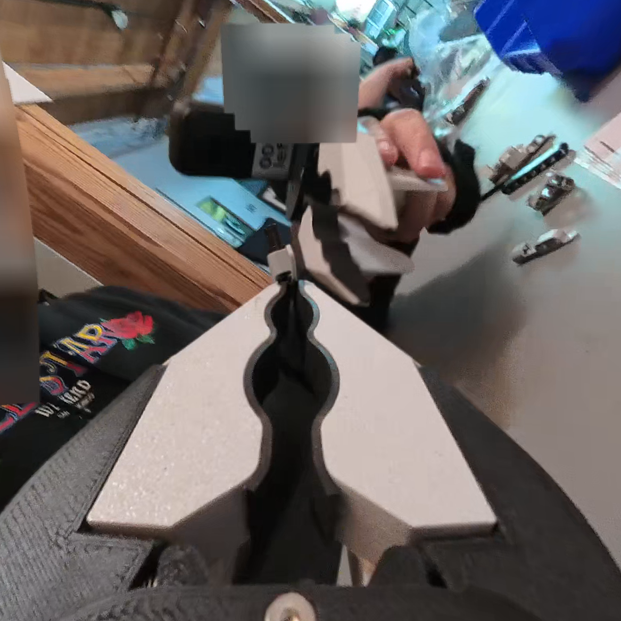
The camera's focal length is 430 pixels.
Ranking pixel (x=335, y=289) and pixel (x=145, y=4) by distance from the camera, which comes out farther?
A. pixel (x=335, y=289) B. pixel (x=145, y=4)
B.
Camera-wise, pixel (x=326, y=371) or pixel (x=435, y=546), which is closer?
A. pixel (x=435, y=546) B. pixel (x=326, y=371)
A.
From pixel (x=326, y=371), how far is pixel (x=367, y=521)? A rough figure will do.
4 cm
What's the difference between how far pixel (x=345, y=256) is and how far pixel (x=367, y=521) is from the camera?
A. 28 cm B. 55 cm C. 15 cm
C.
